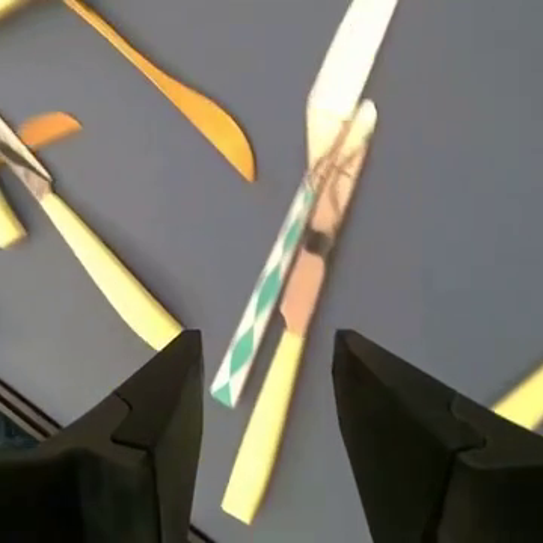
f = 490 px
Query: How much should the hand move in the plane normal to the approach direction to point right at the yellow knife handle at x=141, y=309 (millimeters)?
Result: left: 56, then down: 54
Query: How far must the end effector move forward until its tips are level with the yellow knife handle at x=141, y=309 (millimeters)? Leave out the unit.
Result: 141
